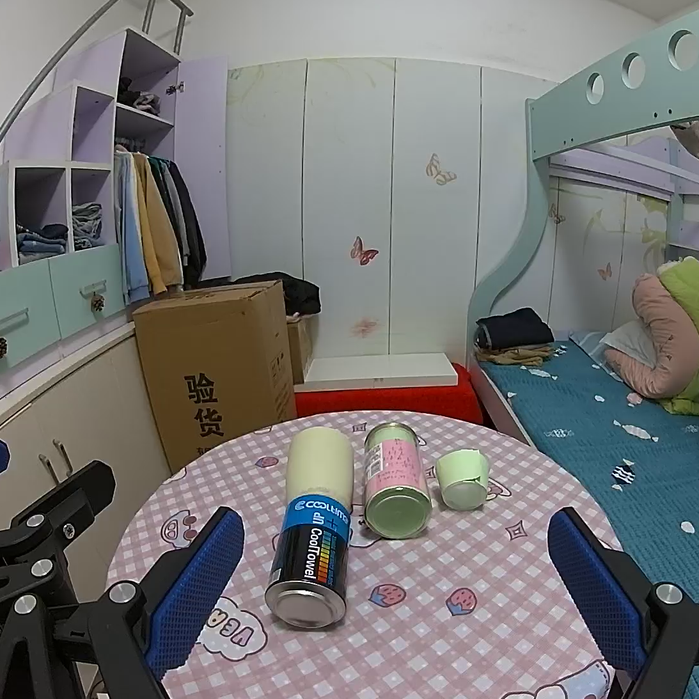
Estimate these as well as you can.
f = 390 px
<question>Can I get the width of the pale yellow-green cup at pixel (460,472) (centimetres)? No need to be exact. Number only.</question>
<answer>5</answer>
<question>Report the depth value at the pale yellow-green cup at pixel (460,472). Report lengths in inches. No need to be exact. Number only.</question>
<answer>16</answer>
